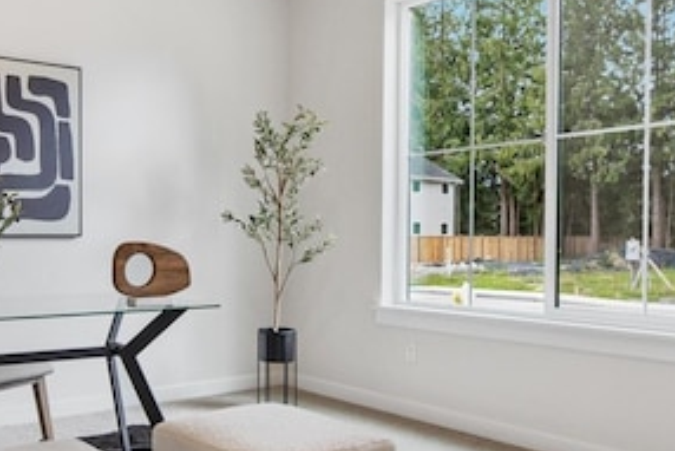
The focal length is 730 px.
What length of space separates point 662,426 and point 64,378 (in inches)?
111

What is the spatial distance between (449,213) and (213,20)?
1.89 metres

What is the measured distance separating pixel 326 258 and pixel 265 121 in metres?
0.96

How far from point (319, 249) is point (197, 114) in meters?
1.14

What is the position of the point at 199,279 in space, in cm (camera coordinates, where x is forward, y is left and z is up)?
(452, 87, -34)

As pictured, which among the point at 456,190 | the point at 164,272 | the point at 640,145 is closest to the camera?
the point at 164,272

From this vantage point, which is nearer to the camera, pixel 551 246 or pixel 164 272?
pixel 164 272

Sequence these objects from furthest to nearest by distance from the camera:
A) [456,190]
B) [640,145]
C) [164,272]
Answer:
[456,190] → [640,145] → [164,272]

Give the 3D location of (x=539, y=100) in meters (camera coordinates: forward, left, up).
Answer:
(3.96, -0.96, 0.62)

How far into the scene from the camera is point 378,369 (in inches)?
175

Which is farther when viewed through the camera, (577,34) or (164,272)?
(577,34)

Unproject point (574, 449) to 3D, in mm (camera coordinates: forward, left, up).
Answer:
(3623, -1039, -1027)

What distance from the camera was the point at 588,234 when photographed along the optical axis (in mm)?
3758

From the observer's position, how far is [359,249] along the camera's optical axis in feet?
15.0

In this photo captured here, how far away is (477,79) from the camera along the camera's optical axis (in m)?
4.27

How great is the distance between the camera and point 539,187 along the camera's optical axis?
3957 millimetres

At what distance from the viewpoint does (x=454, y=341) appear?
13.5 feet

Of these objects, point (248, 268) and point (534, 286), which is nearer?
point (534, 286)

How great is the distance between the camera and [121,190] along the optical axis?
4104 millimetres

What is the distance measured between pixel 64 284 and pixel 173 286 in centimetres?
123

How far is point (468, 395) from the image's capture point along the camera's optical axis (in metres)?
4.03

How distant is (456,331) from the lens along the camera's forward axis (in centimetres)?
410

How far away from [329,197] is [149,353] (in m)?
1.50
